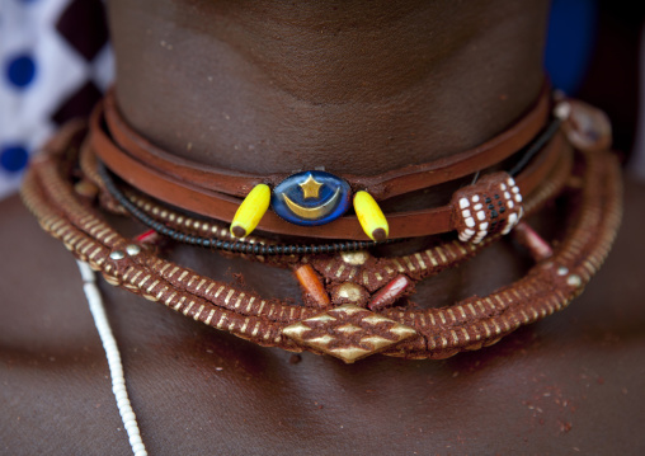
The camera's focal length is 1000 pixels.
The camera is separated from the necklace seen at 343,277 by 259 mm.
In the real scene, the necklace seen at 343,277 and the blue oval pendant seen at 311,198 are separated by 24 mm, point to point.
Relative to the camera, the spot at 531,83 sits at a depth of 285 mm.
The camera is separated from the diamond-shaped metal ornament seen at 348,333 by 248 mm.
